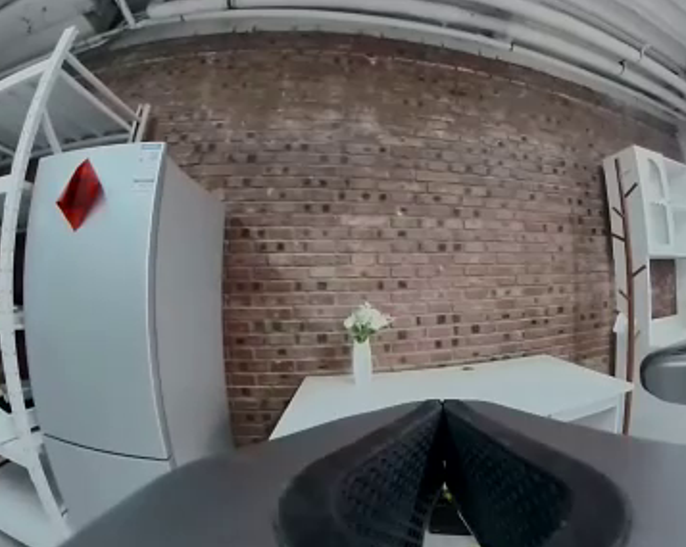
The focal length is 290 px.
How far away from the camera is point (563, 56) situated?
3.913 feet

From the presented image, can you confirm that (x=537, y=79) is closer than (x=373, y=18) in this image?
No

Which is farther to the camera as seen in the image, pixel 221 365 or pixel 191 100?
pixel 191 100

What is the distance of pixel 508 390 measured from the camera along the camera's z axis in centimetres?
90.1

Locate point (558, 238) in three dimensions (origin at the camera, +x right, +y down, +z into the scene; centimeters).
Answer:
(118.1, -19.4, 130.3)

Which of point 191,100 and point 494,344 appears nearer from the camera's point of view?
point 494,344

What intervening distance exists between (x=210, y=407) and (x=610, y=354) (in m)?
2.127

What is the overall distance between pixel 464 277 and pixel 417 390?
0.601 m

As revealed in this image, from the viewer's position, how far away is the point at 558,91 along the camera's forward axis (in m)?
1.361

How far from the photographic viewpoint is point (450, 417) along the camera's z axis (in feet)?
0.318

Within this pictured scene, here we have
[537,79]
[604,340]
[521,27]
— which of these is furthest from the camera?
[537,79]

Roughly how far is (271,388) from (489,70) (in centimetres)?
212.7

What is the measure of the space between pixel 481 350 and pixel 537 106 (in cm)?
154.4

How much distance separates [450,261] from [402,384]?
61.7 cm

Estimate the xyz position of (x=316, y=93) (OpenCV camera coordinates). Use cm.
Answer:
(-18.6, -92.0, 139.9)

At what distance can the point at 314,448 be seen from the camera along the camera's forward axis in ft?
0.279

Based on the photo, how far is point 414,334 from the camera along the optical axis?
1.318 m

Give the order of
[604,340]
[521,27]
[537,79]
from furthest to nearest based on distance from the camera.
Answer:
[537,79] > [604,340] > [521,27]

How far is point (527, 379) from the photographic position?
975mm

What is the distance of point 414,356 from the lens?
131.4cm

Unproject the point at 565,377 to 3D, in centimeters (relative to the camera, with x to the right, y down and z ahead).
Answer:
(87.3, 45.2, 90.9)

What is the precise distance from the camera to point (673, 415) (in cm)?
79.5

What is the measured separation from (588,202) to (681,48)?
69.61 inches
